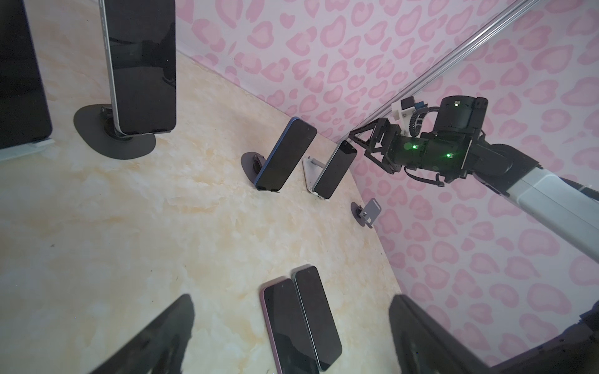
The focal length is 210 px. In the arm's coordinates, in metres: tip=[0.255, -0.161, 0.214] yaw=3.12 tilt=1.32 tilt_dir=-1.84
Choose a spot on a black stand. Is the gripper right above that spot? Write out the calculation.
Black stand: pixel (113, 144)
Spot straight below the gripper: (142, 357)
Gap right in the picture ≈ -0.122 m
Gap up in the picture ≈ 0.197 m
Picture right, in the arm's axes = (cos(yaw), sin(yaw)) = (cos(3.12), sin(3.12)) = (-1.000, 0.022)
Picture up, in the arm's axes = (-sin(yaw), cos(yaw)) = (-0.022, -1.000)
Move = gap right × picture right + gap up × picture up = -0.122 × (-1.000, 0.022) + 0.197 × (-0.022, -1.000) = (0.118, -0.200) m
Goal = tip + move = (0.255, -0.161) + (0.118, -0.200) = (0.373, -0.361) m
Distance to move = √(0.118² + (-0.200)²) = 0.232 m
Lined up (within 0.02 m)? 0.232 ≥ 0.02, so no
